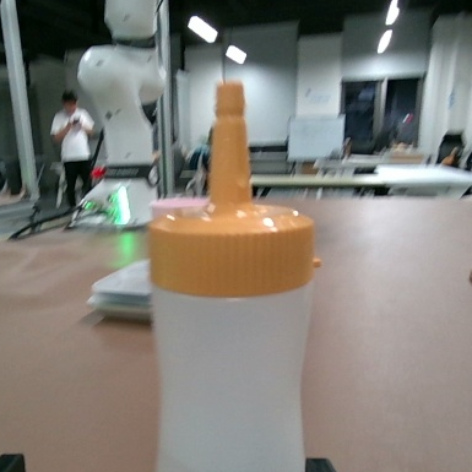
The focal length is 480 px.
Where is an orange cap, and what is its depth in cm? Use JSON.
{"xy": [234, 248], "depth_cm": 12.4}
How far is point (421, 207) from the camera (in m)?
1.35
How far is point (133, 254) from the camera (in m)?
0.84
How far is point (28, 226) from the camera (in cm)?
113.2
